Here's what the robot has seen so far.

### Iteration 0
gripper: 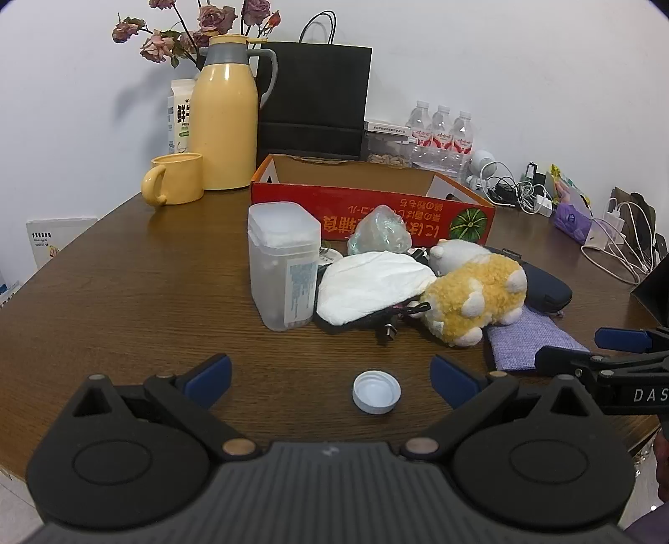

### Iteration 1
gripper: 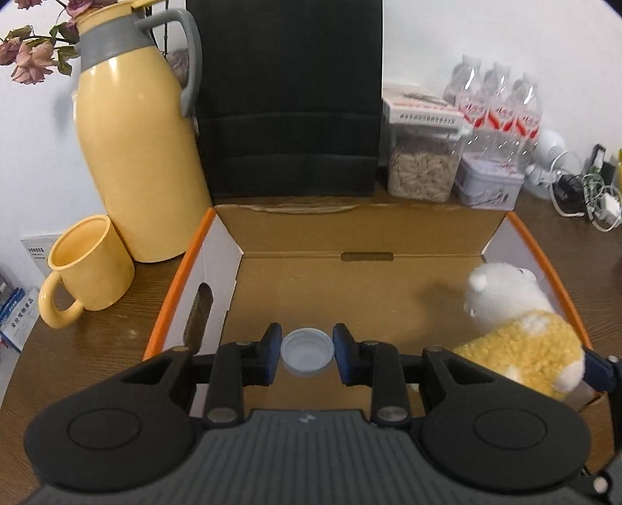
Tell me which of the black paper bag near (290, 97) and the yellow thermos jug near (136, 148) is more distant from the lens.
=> The black paper bag.
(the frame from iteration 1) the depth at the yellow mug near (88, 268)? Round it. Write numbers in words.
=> Twenty-four centimetres.
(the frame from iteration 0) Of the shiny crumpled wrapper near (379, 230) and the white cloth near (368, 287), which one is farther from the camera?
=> The shiny crumpled wrapper.
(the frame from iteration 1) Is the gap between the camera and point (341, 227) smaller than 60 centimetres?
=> Yes.
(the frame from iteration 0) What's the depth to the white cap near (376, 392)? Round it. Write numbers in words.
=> Eighteen centimetres.
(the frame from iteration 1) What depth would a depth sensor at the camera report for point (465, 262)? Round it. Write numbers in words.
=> Thirty-one centimetres.
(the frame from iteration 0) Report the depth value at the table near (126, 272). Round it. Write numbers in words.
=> Twenty-eight centimetres.
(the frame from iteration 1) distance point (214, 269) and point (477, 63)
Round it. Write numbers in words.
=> Forty-eight centimetres.
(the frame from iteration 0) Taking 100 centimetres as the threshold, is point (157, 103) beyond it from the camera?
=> No.
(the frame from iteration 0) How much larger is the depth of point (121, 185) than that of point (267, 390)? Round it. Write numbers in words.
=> Fifty-seven centimetres.
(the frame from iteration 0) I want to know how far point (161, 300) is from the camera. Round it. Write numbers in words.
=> Twenty-five centimetres.
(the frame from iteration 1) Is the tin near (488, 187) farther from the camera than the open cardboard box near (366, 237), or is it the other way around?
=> The tin.
